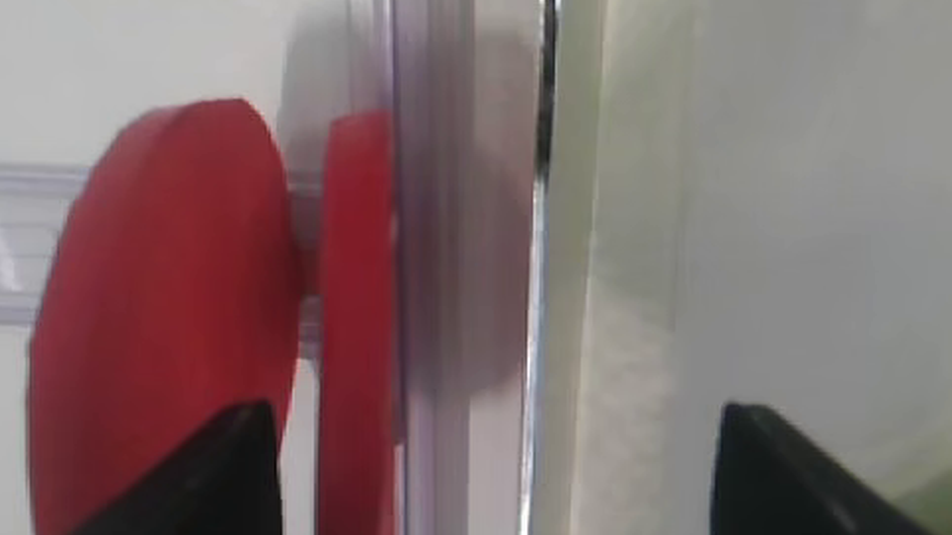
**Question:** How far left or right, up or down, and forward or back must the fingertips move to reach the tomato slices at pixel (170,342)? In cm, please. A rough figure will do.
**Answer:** Left: 4 cm, up: 1 cm, forward: 1 cm

